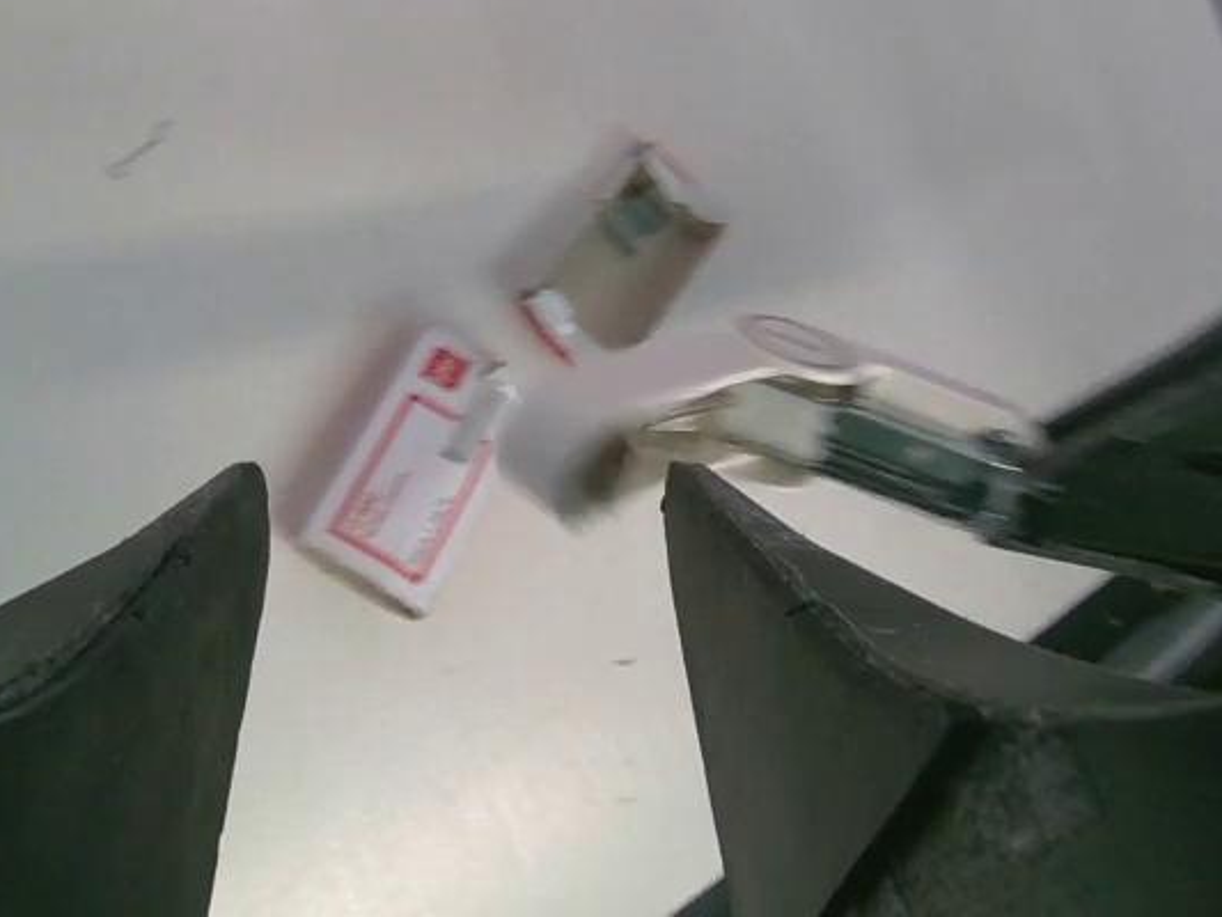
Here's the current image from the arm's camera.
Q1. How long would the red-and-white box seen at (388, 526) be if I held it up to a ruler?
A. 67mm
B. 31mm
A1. A

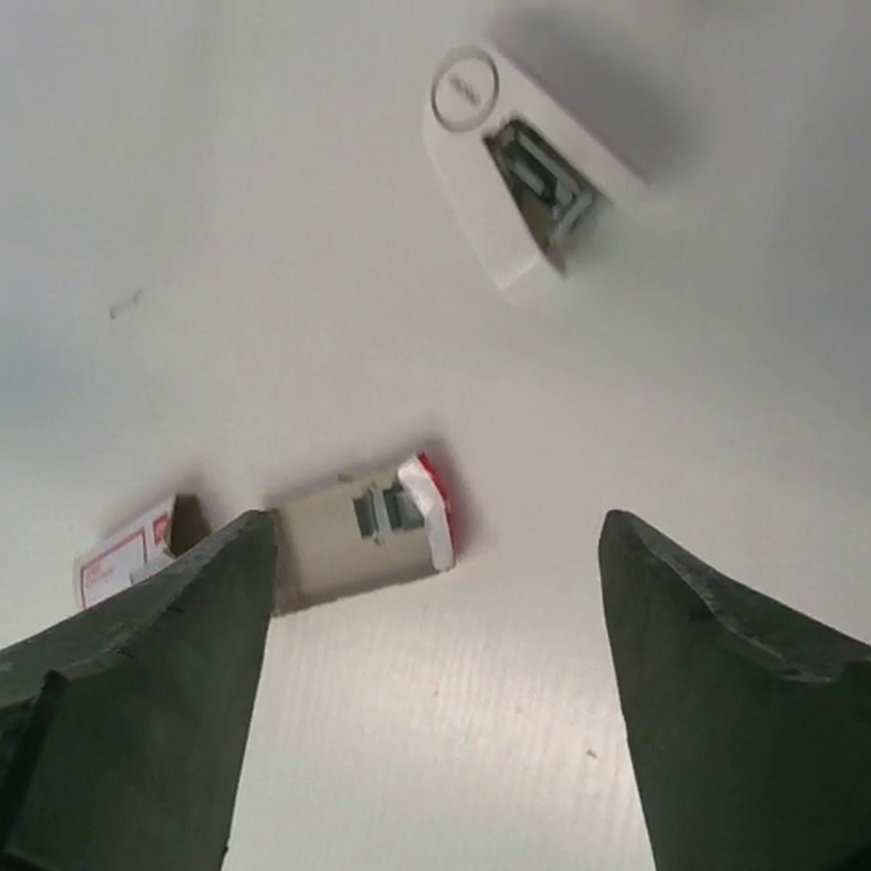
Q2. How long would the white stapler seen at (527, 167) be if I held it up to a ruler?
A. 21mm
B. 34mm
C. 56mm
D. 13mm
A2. C

